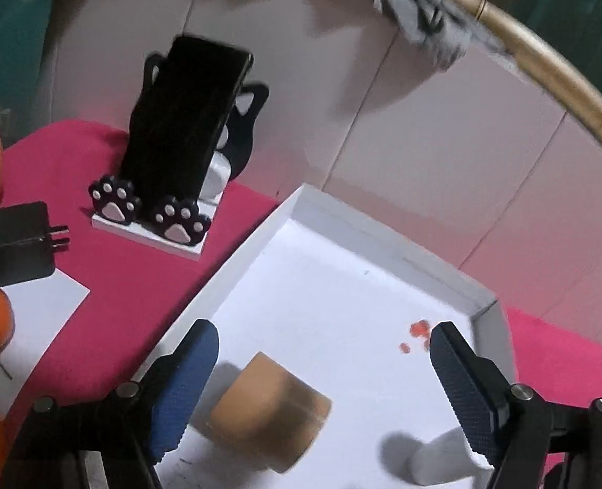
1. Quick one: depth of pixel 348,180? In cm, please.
32.1 cm.
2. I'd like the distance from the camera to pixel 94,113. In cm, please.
31.2 cm.
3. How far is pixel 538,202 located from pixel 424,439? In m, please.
0.280 m.
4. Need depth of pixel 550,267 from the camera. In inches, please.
13.1 in.
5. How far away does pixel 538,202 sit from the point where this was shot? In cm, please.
29.0 cm.
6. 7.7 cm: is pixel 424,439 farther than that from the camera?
Yes.
